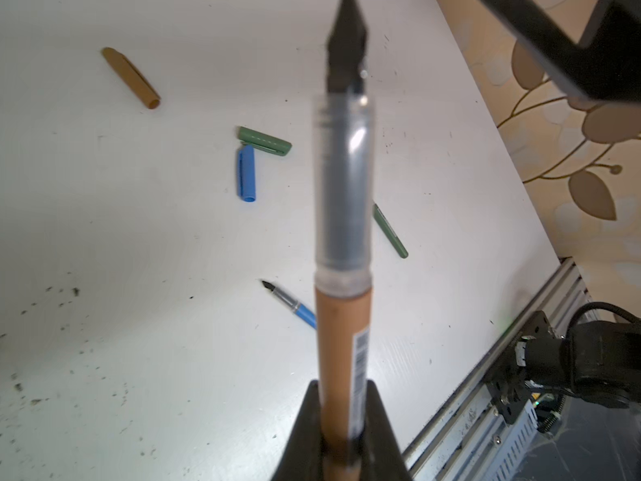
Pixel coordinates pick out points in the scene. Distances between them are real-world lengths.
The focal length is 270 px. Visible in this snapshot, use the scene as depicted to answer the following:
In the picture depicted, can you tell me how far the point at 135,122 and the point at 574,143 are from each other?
735 mm

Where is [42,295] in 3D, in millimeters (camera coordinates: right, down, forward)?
(-201, 37, 216)

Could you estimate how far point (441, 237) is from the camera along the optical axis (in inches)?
15.88

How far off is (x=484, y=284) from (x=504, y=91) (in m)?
0.446

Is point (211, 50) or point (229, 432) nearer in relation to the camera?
point (229, 432)

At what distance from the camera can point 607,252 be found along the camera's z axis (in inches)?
20.28

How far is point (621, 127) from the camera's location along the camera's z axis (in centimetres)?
45.2

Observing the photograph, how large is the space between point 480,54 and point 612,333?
597mm

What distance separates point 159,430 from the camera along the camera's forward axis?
0.221m

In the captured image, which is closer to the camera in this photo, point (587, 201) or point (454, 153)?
point (454, 153)

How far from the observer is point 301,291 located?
0.294 m

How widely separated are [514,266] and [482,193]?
0.136 meters

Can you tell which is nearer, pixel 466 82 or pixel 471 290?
pixel 471 290

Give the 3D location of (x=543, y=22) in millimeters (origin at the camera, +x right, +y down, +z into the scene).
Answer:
(88, -80, 100)

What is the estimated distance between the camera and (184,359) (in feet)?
0.783

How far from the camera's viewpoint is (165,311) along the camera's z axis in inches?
9.54

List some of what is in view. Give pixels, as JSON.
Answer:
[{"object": "orange-brown pen", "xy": [344, 335]}]

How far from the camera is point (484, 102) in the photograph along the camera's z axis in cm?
56.5
